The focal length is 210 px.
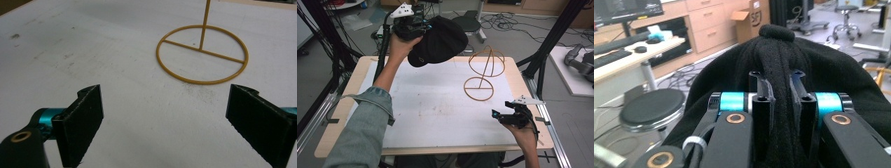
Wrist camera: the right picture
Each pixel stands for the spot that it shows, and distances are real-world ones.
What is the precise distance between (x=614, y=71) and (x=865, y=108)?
4.236 ft

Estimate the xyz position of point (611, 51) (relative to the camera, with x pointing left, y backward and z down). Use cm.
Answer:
(85.0, -143.2, -21.4)

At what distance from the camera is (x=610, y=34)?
2.023 meters

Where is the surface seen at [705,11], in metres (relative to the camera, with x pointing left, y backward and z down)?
(0.476, -2.774, -0.950)

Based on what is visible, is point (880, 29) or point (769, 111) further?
point (880, 29)

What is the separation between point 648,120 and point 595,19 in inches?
35.21

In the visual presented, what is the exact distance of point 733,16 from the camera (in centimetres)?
300.8

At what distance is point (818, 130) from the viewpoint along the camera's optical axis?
78 mm

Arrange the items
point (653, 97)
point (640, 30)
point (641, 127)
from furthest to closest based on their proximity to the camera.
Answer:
point (640, 30)
point (653, 97)
point (641, 127)

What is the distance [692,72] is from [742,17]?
1.019 metres

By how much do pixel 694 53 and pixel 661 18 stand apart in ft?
2.009

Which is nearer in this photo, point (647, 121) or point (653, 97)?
point (647, 121)

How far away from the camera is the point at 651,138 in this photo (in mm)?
1594

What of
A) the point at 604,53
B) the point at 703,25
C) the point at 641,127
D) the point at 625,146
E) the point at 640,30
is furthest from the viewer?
the point at 703,25

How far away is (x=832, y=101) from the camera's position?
0.083 meters

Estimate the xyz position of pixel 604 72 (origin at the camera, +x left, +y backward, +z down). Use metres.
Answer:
(0.721, -1.151, -0.063)

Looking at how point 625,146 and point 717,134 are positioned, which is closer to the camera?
point 717,134

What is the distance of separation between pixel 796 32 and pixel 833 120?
3694mm

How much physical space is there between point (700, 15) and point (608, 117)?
5.135 ft

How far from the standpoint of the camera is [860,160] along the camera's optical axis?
0.175 feet

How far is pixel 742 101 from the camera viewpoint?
0.086 m

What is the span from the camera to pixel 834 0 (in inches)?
196.15

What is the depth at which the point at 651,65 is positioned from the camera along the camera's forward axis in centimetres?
246.3
